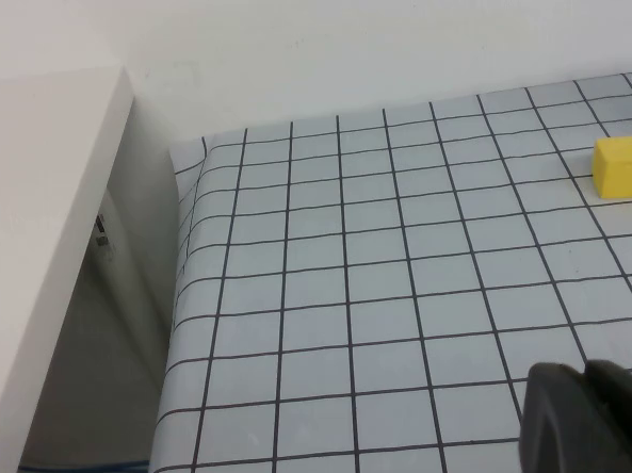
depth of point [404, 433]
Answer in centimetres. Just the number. 38.0
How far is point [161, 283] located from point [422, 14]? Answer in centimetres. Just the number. 45.5
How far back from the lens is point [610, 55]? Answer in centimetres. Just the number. 66.4
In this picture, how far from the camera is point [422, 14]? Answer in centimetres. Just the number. 62.8
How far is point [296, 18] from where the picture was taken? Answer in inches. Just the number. 24.6
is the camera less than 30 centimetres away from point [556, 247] no
